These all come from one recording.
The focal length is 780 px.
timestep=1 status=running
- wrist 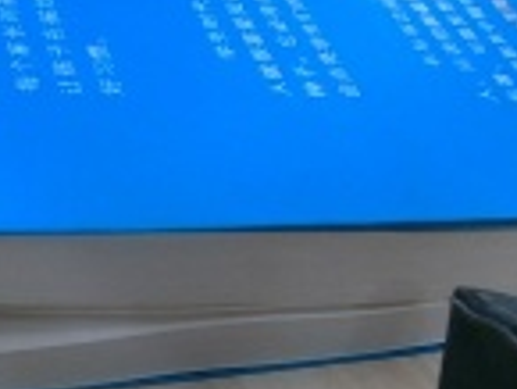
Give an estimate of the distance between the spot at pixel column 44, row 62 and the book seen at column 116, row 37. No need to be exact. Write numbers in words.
One centimetre.
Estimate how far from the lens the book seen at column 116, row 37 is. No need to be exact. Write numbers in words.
Ten centimetres.
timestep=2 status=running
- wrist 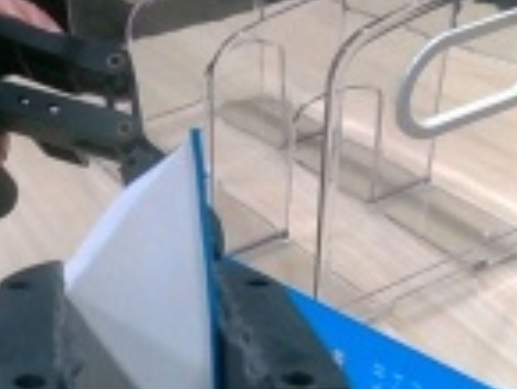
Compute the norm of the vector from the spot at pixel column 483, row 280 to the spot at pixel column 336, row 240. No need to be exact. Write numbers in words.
Seven centimetres.
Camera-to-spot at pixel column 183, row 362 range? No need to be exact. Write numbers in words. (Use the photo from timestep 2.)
Nine centimetres.
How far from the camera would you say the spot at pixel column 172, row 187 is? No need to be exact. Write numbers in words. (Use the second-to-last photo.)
Eight centimetres.
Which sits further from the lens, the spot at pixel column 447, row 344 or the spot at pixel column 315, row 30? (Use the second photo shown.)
The spot at pixel column 315, row 30.
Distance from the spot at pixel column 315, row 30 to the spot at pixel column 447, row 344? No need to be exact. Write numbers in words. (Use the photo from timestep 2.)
Twenty-two centimetres.
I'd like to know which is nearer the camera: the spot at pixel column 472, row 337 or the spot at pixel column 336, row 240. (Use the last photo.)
The spot at pixel column 472, row 337.
